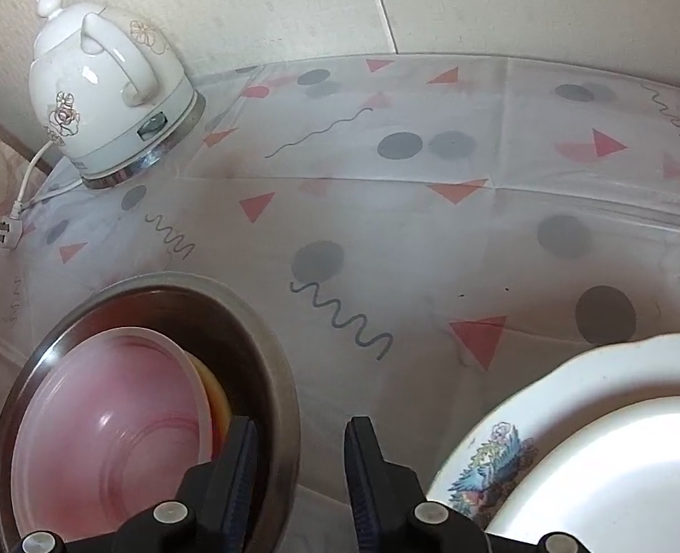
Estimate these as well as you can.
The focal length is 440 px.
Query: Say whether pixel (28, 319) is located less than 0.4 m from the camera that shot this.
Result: Yes.
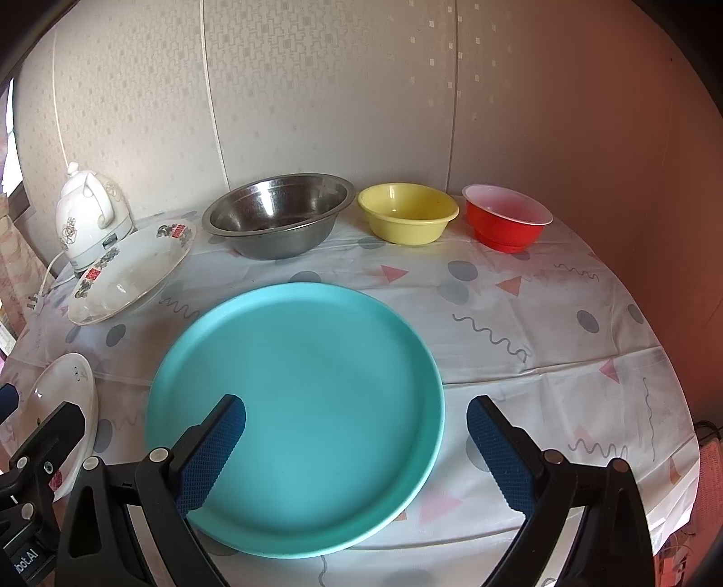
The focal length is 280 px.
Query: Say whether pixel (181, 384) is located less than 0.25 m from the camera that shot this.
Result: Yes.
